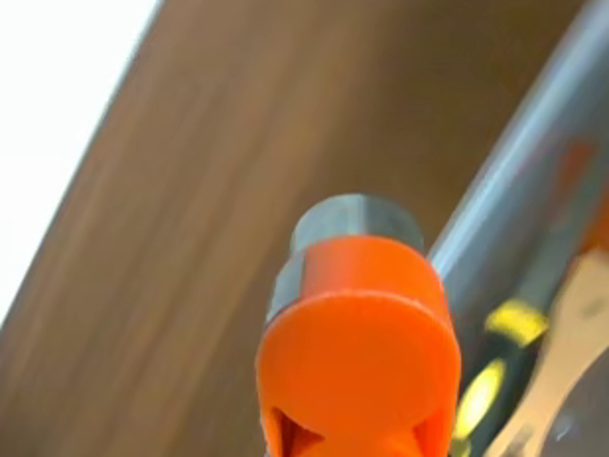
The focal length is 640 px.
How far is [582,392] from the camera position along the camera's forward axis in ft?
1.055

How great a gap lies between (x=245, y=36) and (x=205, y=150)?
2.98 inches

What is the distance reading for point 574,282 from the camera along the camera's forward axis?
1.075 feet

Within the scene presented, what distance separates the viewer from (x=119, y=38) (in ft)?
1.384

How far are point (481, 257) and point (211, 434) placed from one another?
0.646ft

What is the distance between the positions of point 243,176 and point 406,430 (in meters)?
0.348

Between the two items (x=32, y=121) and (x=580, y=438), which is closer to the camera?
(x=580, y=438)

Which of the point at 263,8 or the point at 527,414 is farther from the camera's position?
the point at 263,8

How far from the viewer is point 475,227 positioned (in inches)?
13.82

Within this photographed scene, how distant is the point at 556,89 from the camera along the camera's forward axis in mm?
342

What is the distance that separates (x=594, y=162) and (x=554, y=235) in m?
0.044

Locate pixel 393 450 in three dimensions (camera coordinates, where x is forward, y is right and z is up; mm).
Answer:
(64, 9, -23)

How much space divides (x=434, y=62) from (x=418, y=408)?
33.4 centimetres

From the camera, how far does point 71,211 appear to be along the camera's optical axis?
44.6cm

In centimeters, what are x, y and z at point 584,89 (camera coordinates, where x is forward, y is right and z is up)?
(33.7, 15.2, 7.5)

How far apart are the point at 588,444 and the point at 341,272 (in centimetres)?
31.6

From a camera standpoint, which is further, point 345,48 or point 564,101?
point 345,48

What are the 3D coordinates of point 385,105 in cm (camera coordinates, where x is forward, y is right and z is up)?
(37.6, 4.8, 7.2)

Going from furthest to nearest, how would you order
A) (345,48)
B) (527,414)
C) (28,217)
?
(28,217) > (345,48) > (527,414)

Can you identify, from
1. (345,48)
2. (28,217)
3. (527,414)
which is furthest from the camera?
(28,217)

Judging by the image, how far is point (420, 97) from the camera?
14.53 inches

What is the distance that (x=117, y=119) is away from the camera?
1.444 ft

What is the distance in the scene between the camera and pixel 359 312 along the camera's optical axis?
2.29 inches
